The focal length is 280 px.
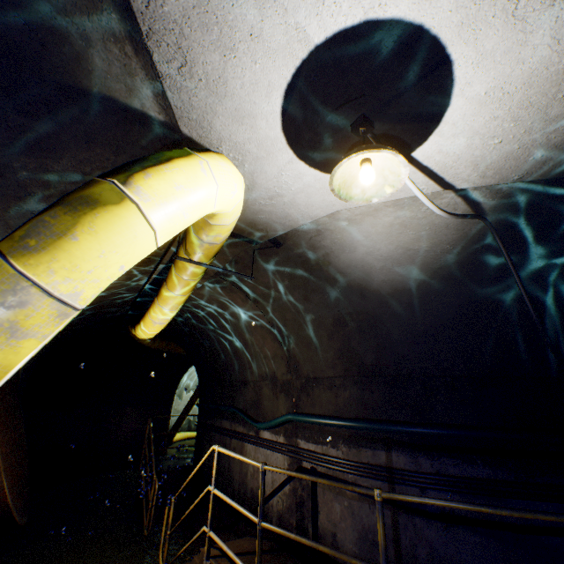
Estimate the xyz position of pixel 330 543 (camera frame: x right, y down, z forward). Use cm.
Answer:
(66, 350, 378)

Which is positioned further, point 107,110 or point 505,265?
point 505,265

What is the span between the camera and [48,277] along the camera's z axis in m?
1.13

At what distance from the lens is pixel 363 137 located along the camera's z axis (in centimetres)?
194

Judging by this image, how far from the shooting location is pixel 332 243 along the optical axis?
3492mm

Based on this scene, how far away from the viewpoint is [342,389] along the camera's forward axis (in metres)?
4.13

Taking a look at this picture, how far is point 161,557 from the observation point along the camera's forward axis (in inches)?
191

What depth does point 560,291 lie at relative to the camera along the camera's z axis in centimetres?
317

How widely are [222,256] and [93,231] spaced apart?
2813 millimetres

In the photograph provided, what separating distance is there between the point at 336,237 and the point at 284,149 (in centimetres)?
144

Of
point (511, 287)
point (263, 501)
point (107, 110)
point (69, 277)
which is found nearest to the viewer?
point (69, 277)

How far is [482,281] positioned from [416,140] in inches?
80.6

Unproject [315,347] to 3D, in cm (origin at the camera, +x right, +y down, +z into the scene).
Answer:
(53, 105, 453)

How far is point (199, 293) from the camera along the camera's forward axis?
5.70 meters

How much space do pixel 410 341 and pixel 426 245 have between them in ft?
4.14

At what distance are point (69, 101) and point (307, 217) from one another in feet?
6.95

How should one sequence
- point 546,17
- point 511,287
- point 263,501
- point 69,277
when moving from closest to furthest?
point 69,277 < point 546,17 < point 263,501 < point 511,287

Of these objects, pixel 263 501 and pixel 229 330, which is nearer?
pixel 263 501

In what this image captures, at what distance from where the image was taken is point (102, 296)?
18.3 ft

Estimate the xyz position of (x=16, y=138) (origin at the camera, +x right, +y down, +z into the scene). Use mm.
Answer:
(-1724, -929, 1830)

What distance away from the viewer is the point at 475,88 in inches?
69.0

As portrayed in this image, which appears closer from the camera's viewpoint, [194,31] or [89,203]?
[89,203]

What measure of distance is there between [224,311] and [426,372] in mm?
3911
